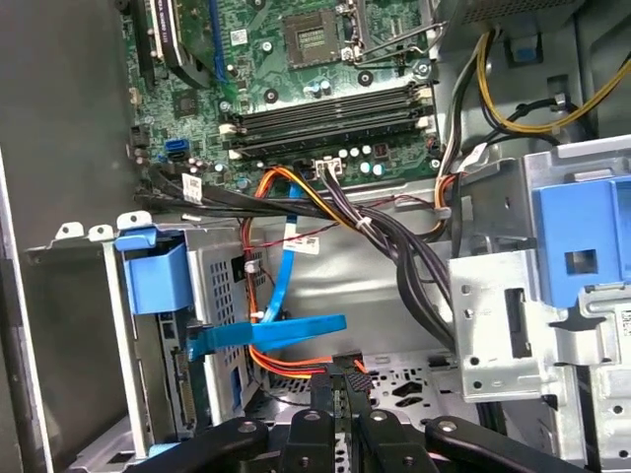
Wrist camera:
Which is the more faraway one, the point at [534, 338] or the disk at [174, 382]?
disk at [174, 382]
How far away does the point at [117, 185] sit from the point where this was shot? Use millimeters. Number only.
293
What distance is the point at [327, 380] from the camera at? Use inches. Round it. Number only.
6
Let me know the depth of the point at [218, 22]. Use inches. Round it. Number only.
12
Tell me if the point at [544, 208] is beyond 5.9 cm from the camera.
Yes
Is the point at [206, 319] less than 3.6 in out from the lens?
No
